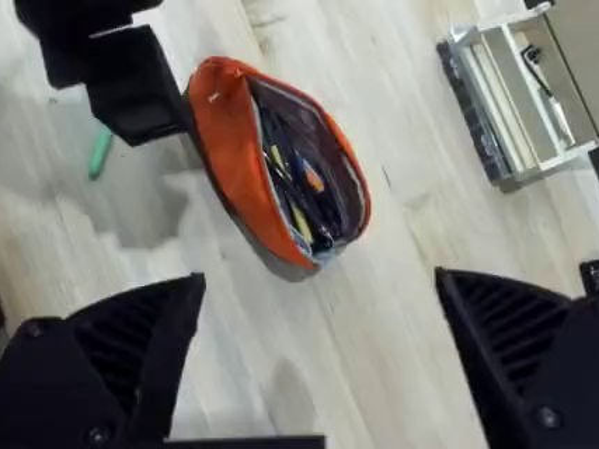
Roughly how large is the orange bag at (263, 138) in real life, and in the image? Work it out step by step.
True size ≈ 21.9 cm
Opposite edges: (207, 61), (343, 246)
Apparent size = √((343 − 207)² + (246 − 61)²) = 230 px
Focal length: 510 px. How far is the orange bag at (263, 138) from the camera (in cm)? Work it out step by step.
Depth = focal length × true size ÷ apparent size = 510 × 21.9 ÷ 230 = 48.6 cm
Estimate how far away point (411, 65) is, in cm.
64.5
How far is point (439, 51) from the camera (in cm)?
66.3
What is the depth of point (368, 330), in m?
0.56
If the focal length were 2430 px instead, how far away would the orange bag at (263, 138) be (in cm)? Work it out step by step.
Depth = focal length × true size ÷ apparent size = 2430 × 21.9 ÷ 230 = 231.4 cm
